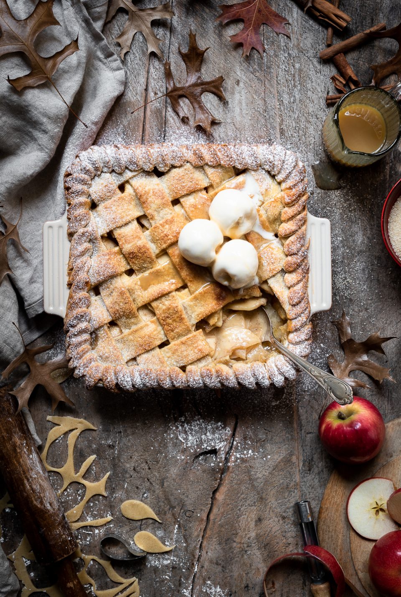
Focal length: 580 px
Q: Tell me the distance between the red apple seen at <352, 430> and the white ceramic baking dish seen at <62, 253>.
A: 36.2 cm
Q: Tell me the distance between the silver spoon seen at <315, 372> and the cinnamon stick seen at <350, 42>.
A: 38.4 cm
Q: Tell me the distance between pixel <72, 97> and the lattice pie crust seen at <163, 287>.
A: 23.5 cm
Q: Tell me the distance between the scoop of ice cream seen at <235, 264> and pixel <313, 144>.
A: 20.1 cm
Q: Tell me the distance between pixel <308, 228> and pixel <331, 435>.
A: 22.6 cm
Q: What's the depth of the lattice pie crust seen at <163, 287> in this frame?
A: 60.8 cm
